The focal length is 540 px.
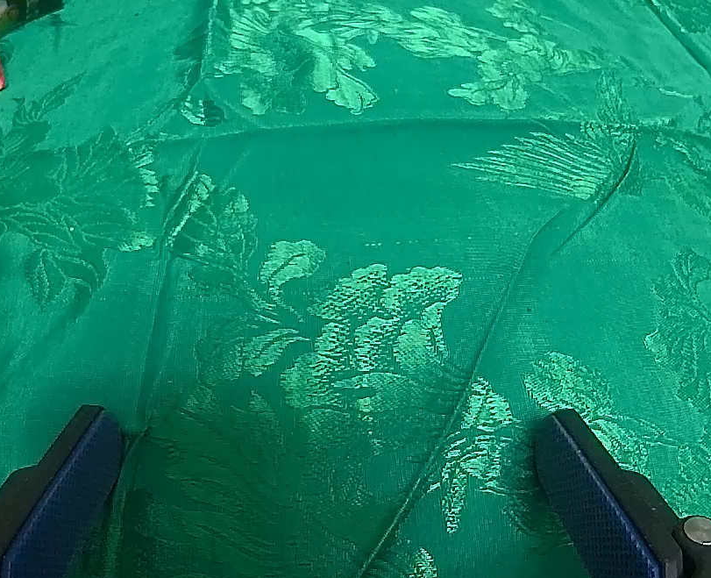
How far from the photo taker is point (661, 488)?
4.38 inches

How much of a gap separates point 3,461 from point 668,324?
18.1cm

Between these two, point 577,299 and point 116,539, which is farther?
point 577,299

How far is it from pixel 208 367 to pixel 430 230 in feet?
0.235

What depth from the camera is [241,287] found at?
139 mm

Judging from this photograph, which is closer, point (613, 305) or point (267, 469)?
point (267, 469)

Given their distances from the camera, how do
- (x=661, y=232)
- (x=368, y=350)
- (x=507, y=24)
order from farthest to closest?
(x=507, y=24) > (x=661, y=232) > (x=368, y=350)

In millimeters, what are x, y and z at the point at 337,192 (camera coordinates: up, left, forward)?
(29, 5, 159)

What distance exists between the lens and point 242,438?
117 millimetres

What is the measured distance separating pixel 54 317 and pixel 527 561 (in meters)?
0.133

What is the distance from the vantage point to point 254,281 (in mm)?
140

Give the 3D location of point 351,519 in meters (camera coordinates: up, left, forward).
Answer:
(-0.049, 0.000, 0.108)

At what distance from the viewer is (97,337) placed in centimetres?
12.9

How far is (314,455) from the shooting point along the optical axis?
0.115m

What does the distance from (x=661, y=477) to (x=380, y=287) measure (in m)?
0.088

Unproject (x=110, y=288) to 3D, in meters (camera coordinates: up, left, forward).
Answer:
(0.000, 0.067, 0.138)

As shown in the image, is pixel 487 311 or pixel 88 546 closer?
pixel 88 546

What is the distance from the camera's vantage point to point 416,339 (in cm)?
13.2

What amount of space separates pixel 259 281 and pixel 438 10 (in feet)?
0.560

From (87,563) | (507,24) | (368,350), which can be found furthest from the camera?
(507,24)

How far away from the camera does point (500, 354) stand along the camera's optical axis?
0.429 ft

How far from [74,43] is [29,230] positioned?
122 mm

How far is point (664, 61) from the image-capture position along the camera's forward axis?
0.222 metres
